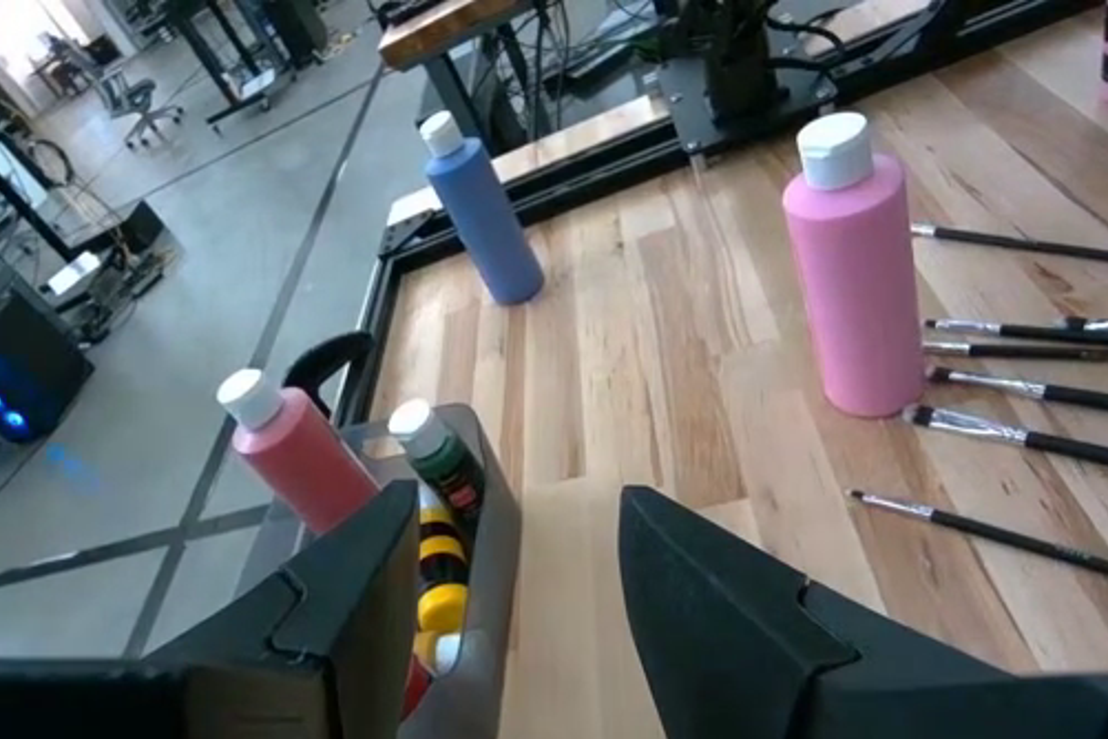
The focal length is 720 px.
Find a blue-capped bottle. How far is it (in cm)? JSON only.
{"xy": [461, 173], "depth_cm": 54.9}
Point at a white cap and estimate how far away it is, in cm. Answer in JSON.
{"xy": [834, 140], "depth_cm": 30.0}
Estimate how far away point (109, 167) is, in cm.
564.0
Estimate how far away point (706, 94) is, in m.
0.671
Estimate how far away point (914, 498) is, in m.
0.347
